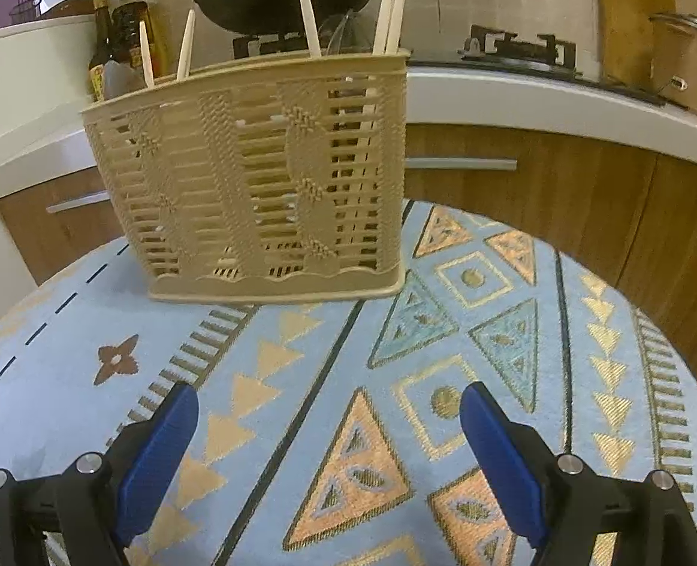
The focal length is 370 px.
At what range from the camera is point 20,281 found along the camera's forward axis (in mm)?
459

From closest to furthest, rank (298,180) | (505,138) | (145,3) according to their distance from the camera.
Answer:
1. (298,180)
2. (505,138)
3. (145,3)

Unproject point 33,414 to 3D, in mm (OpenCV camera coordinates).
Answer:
(-204, 84, 162)

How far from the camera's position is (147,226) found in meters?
0.20

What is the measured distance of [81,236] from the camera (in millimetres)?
441

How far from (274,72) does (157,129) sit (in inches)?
2.71

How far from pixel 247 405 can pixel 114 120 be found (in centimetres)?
17.0

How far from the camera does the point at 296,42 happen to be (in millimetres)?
521

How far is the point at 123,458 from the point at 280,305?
16.8cm

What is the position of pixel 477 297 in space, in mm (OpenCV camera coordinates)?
(84, 9, 229)

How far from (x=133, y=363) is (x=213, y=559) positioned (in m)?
0.13

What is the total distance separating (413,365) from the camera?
0.19m

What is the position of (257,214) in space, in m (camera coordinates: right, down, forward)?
(-0.050, -0.038, 0.197)

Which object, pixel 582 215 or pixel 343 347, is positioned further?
pixel 582 215

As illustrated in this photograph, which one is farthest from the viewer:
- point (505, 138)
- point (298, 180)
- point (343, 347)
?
point (505, 138)

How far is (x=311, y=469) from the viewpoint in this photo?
14.8 cm

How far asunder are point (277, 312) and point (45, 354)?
18.6 cm

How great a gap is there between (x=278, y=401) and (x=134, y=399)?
0.09 meters

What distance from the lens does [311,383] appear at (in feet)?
0.61

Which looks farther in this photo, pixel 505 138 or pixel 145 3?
pixel 145 3

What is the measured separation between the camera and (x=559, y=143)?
0.34m

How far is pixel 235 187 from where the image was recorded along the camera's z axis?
0.18 meters

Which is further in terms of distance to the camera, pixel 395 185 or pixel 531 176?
pixel 531 176
